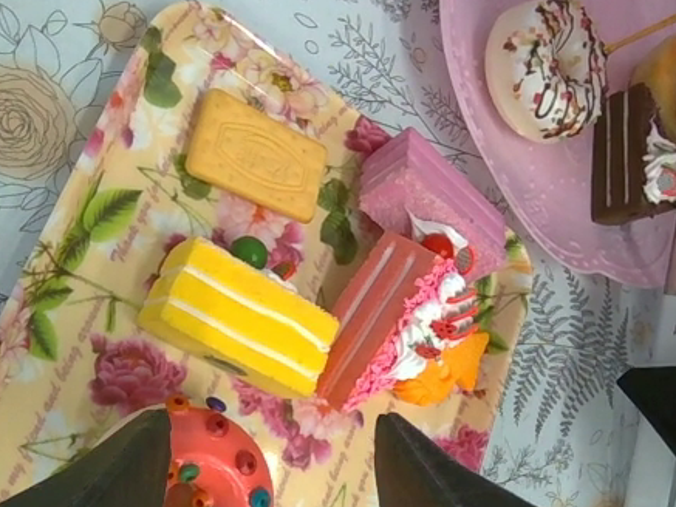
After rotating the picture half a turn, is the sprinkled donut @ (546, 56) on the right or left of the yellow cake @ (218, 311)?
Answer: Left.
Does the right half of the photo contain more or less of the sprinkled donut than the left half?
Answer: More.
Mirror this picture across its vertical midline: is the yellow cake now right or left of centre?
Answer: Right.
